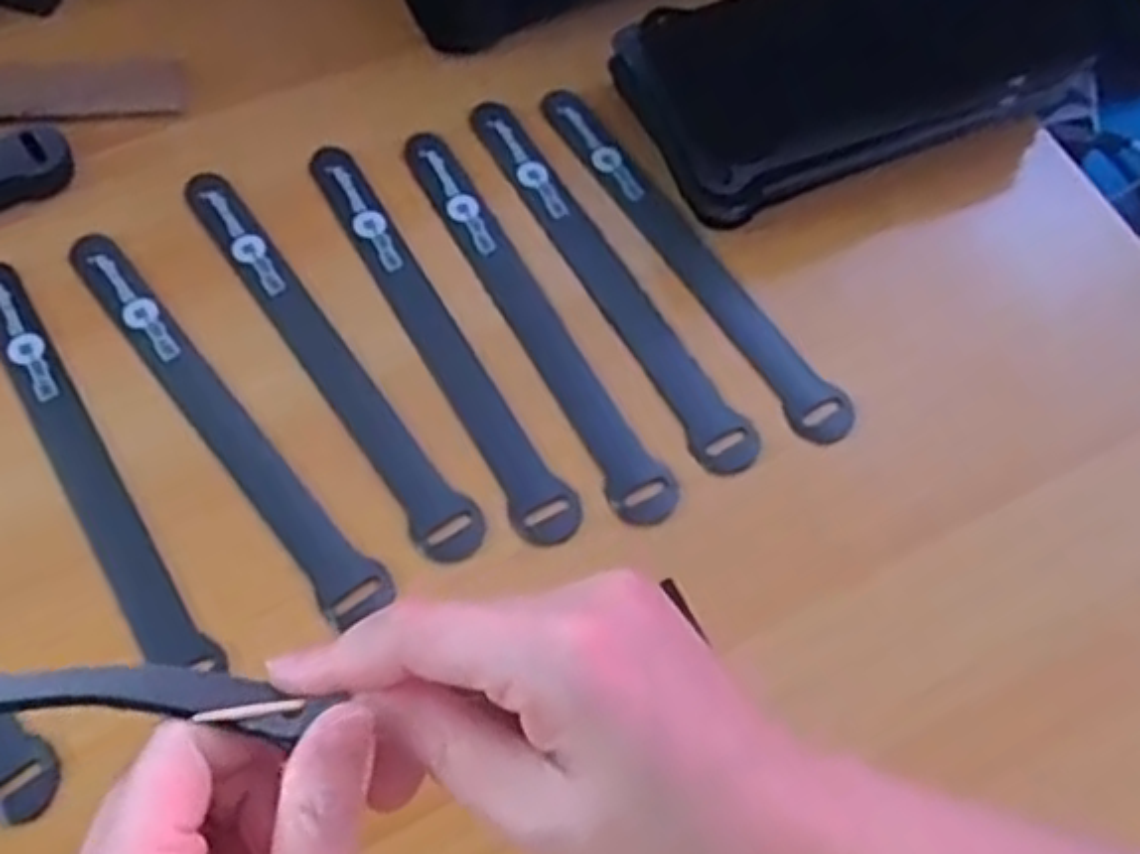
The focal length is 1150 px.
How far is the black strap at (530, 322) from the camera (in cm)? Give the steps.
Edges: (408, 140), (662, 520)
Physical span ≈ 18.5 cm
Span in the image = √((662 − 408)² + (520 − 140)²) = 457 px
Distance = focal length × physical span ÷ span in the image = 1150 × 18.5 ÷ 457 = 46.6 cm
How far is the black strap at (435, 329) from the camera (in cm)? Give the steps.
Edges: (311, 159), (565, 539)
Physical span ≈ 18.1 cm
Span in the image = √((565 − 311)² + (539 − 159)²) = 457 px
Distance = focal length × physical span ÷ span in the image = 1150 × 18.1 ÷ 457 = 45.5 cm
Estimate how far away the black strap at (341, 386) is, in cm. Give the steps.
Edges: (186, 184), (469, 555)
Physical span ≈ 18.2 cm
Span in the image = √((469 − 186)² + (555 − 184)²) = 467 px
Distance = focal length × physical span ÷ span in the image = 1150 × 18.2 ÷ 467 = 44.8 cm
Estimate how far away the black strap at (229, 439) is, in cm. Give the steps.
Edges: (96, 236), (369, 612)
Physical span ≈ 17.6 cm
Span in the image = √((369 − 96)² + (612 − 236)²) = 465 px
Distance = focal length × physical span ÷ span in the image = 1150 × 17.6 ÷ 465 = 43.5 cm
